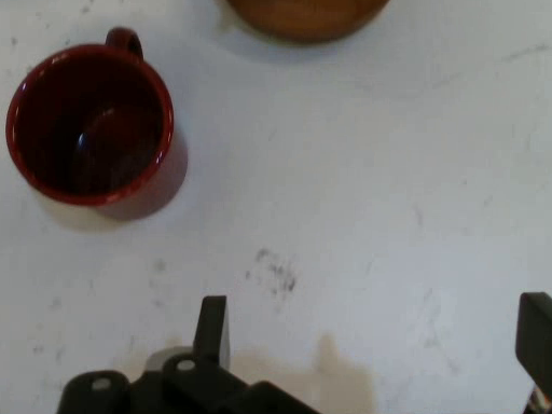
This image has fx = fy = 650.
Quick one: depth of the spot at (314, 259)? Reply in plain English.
About 45 centimetres from the camera.
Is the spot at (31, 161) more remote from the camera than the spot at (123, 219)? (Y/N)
N
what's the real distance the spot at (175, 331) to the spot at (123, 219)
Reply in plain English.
I'd say 9 centimetres.
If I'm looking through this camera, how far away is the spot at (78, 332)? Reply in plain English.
The camera is 45 centimetres from the spot at (78, 332).
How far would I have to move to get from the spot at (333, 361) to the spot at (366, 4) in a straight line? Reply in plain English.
It comes to 25 centimetres.
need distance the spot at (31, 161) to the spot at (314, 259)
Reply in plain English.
19 centimetres
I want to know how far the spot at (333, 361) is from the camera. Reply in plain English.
Somewhere near 44 centimetres.
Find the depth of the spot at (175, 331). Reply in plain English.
44 centimetres.
